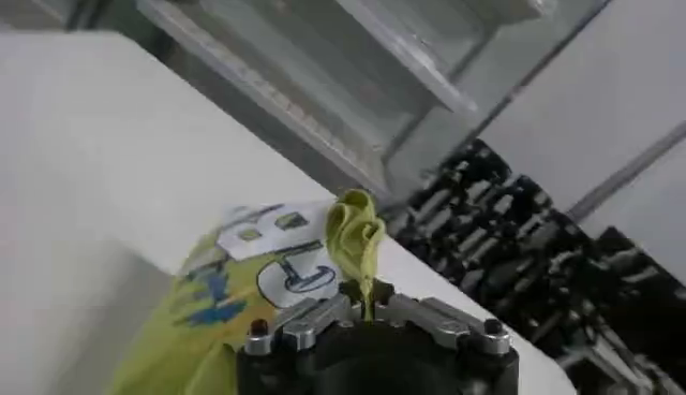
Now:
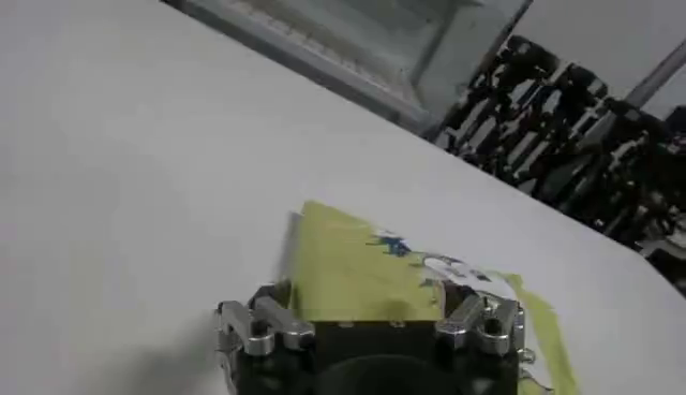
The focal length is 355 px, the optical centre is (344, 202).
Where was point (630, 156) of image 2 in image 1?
[566, 264]
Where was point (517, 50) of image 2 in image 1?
[478, 153]
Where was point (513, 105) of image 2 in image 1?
[469, 201]
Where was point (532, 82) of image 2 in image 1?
[487, 184]
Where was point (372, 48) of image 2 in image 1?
[351, 122]
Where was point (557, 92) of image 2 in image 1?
[509, 196]
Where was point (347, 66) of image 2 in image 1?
[324, 136]
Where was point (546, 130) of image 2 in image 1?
[495, 228]
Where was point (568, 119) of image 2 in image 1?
[515, 222]
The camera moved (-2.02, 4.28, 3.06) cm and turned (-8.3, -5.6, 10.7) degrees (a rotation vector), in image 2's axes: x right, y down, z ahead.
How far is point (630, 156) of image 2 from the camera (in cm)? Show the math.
In image 1: (566, 264)
Lens distortion: small
Corrected for the turn = (566, 264) rotated by (8.3, 5.6, -10.7) degrees = (619, 167)
Shift in x = 619 − 630 = -11 px
Pixels from centre = 619 − 344 = 275 px
Depth = (focal length × move right − pixels from centre × move ahead) / shift = (355 × (-2.02) − 275 × 3.06) / (-11) = (-717.1 − 841.5) / (-11) = -1558.6 / (-11) = 141.7 cm
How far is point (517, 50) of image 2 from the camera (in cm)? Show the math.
In image 1: (478, 153)
Lens distortion: small
Corrected for the turn = (478, 153) rotated by (8.3, 5.6, -10.7) degrees = (507, 66)
Shift in y = 66 − 50 = 16 px
Pixels from centre = 66 − 202 = -136 px
Depth = (focal length × move down − pixels from centre × move ahead) / shift = (355 × 4.28 − (-136) × 3.06) / 16 = (1519.4 − (-416.16)) / 16 = 1935.56 / 16 = 121.0 cm
